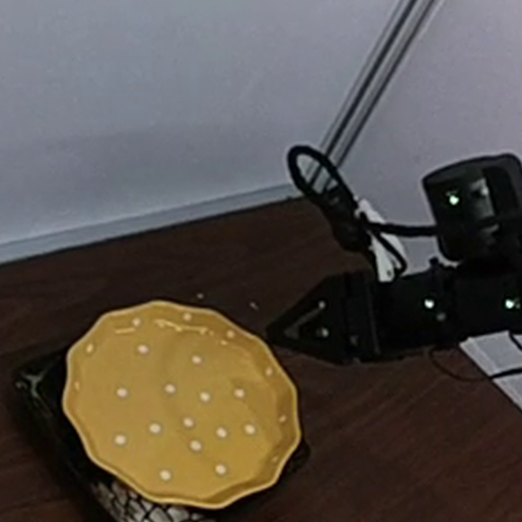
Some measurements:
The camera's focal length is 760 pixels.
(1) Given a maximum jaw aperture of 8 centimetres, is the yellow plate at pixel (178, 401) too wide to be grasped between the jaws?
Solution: Yes
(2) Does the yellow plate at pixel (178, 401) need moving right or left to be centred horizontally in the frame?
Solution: Right
